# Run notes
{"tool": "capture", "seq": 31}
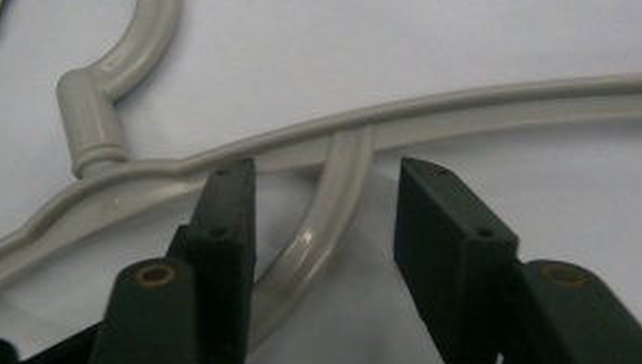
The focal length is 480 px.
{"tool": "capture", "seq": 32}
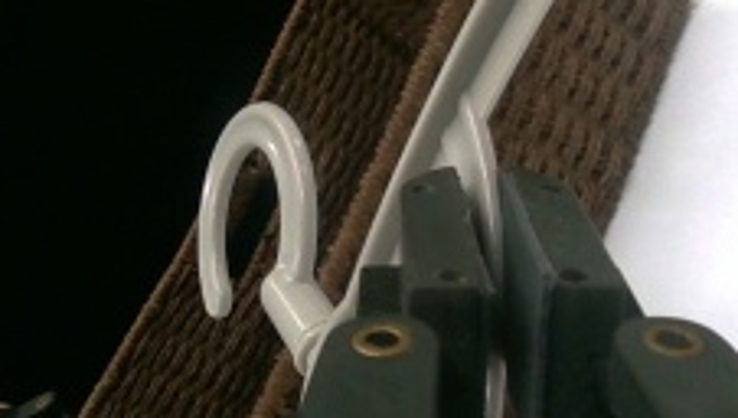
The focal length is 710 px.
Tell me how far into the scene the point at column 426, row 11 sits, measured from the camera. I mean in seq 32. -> around 48.4 centimetres
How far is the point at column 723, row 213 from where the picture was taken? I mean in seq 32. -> around 27.6 centimetres
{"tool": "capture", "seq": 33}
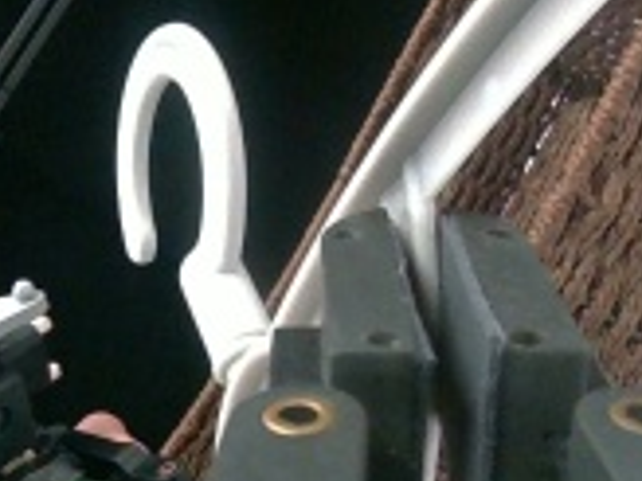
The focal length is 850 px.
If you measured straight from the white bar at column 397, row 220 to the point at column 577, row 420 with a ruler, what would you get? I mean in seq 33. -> around 5.3 centimetres
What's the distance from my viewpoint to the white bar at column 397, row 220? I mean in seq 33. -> around 11.9 centimetres
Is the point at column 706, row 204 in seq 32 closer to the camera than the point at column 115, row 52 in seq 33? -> yes
